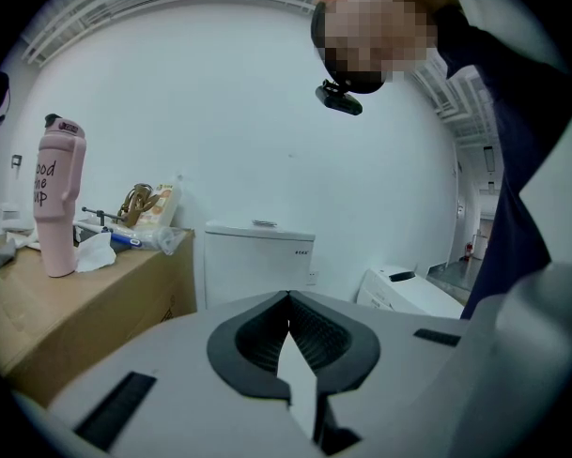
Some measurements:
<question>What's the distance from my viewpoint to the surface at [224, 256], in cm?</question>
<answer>Approximately 40.5 centimetres.</answer>
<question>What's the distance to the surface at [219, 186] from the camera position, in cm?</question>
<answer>Approximately 56.1 centimetres.</answer>
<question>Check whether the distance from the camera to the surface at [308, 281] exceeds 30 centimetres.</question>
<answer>Yes.</answer>
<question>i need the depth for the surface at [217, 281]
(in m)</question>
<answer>Approximately 0.413 metres.</answer>
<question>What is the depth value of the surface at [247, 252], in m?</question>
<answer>Approximately 0.420 metres.</answer>
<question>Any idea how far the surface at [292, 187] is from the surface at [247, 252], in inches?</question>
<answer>Approximately 14.9 inches.</answer>
